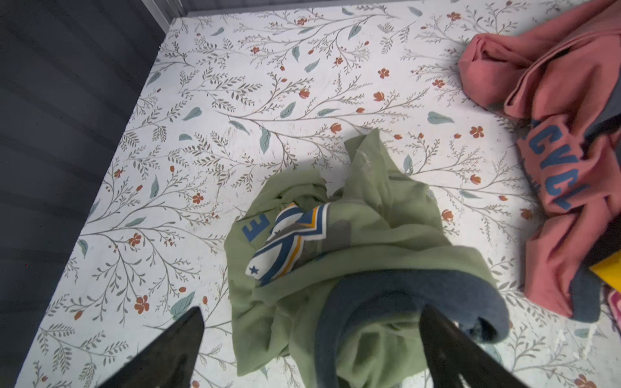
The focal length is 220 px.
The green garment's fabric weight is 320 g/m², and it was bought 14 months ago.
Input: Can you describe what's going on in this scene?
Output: A crumpled olive-green garment with dark navy trim lies on a white surface patterned with leafy vines and small reddish flowers. A pinkish garment with blue lettering is bunched up at the right, next to a bit of something yellow. Two dark, blurry gripper fingers reach in from the bottom edge.
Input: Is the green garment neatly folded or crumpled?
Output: Crumpled
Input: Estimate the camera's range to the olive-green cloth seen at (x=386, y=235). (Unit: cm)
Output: It's 12 cm away.
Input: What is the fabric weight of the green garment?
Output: 320 g/m²
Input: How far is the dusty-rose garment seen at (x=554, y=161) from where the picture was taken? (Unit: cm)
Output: It's about 20 cm away.
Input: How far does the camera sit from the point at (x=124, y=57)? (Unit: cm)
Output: Close to 37 cm.
